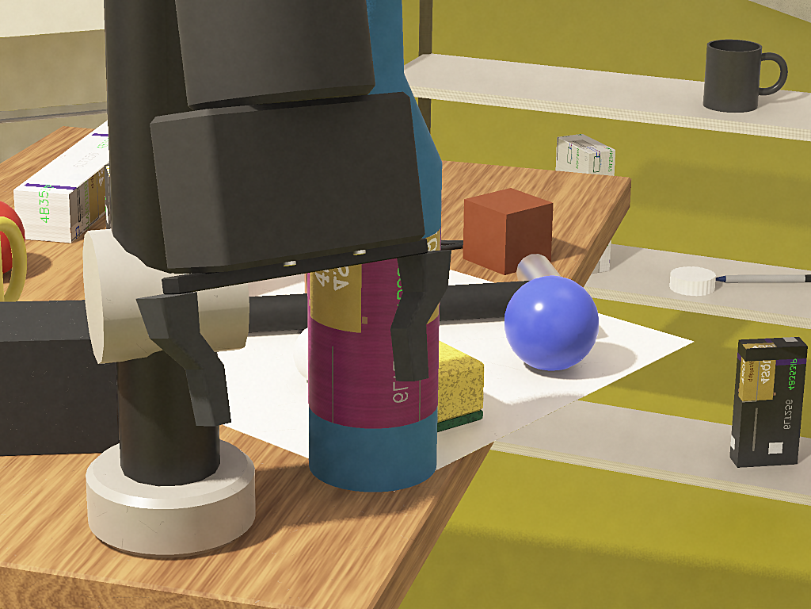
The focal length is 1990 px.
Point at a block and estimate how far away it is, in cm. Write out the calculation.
Location: (506, 229)
Endpoints: (464, 229), (551, 233)
Size in the image = √((551 - 464)² + (233 - 229)²) = 87 px
Real size ≈ 6.7 cm
Distance from the camera = focal length · real size / size in the image = 1990 · 6.7 / 87 = 153.3 cm
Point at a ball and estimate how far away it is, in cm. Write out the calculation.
Location: (551, 323)
Endpoints: (504, 323), (598, 323)
Size in the image = 598 - 504 = 94 px
Real size ≈ 6.1 cm
Distance from the camera = focal length · real size / size in the image = 1990 · 6.1 / 94 = 129.1 cm
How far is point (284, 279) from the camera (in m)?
1.480
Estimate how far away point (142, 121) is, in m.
0.993
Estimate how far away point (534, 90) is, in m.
2.668
